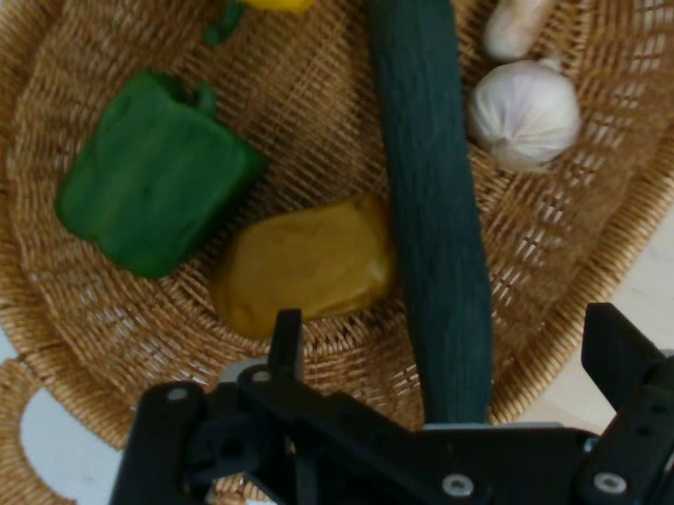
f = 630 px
Checking: how far is the garlic bulb at column 522, row 112 from my camera right now? Use cm. Answer: 28.1
how far is the dark green cucumber at column 432, row 210 from the green pepper at column 153, row 189 in real life
Use cm. Answer: 11.5
Report the depth value at the green pepper at column 153, row 189. Use cm. Answer: 26.4
I want the one farther from the camera, point column 607, row 450 or the yellow-brown potato at column 306, row 263. Answer: yellow-brown potato at column 306, row 263
Does the dark green cucumber at column 432, row 210 lie beyond 20 cm of the camera? (yes/no) Answer: yes
Depth reading at point column 502, row 408? Use cm. Answer: 25.8
